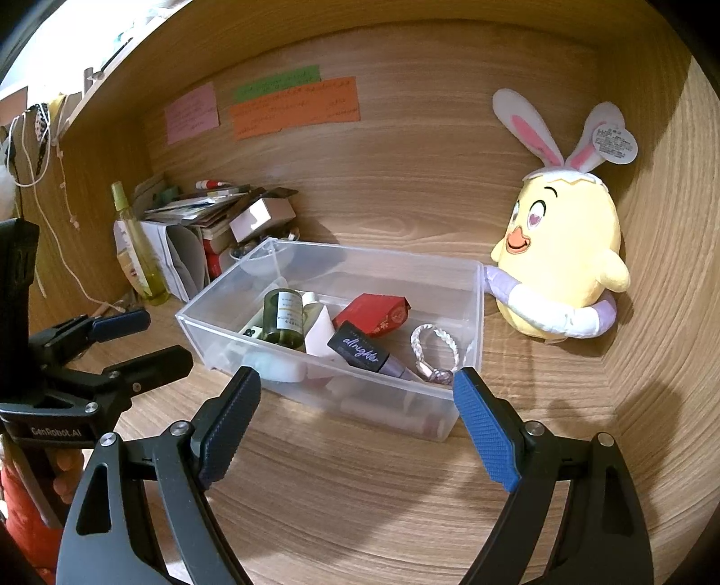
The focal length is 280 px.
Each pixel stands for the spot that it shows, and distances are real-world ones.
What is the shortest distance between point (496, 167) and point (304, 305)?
0.289m

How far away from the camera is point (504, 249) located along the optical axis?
0.259 meters

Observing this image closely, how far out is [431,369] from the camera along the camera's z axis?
0.749 ft

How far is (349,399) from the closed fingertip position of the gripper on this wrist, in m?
0.073

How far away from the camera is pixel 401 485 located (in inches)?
6.51

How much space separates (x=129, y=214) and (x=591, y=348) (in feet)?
2.134

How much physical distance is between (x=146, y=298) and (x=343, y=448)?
1.395 ft

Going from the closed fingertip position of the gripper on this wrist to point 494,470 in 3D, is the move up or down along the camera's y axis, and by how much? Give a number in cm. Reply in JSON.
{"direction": "down", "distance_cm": 1.7}

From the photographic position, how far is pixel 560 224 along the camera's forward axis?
0.184 meters

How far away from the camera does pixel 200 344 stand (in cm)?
24.3

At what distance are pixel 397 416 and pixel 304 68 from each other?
41.8cm

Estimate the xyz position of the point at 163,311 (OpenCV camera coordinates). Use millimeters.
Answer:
(-311, 19, 375)

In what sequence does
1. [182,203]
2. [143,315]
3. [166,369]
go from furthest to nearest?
[182,203]
[143,315]
[166,369]

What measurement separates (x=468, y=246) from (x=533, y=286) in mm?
170

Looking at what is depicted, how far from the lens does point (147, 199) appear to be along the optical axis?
39.0 cm

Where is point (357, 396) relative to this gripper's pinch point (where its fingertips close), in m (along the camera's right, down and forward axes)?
(0.001, 0.030, 0.055)

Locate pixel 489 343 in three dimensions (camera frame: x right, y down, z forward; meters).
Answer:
(0.144, 0.047, 0.268)

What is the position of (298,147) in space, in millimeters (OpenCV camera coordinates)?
(-81, -219, 354)

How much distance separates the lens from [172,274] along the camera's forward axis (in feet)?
1.165

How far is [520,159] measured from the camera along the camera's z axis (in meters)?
0.268

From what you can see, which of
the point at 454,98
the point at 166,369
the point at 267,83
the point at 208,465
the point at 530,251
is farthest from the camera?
the point at 267,83

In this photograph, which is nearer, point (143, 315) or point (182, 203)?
point (143, 315)

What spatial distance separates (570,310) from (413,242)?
0.810 feet

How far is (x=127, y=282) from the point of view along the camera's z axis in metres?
0.438

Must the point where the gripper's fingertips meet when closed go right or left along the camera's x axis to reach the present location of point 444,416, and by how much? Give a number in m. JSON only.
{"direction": "right", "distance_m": 0.058}

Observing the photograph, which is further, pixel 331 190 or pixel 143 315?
pixel 331 190

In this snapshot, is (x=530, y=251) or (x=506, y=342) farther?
(x=506, y=342)
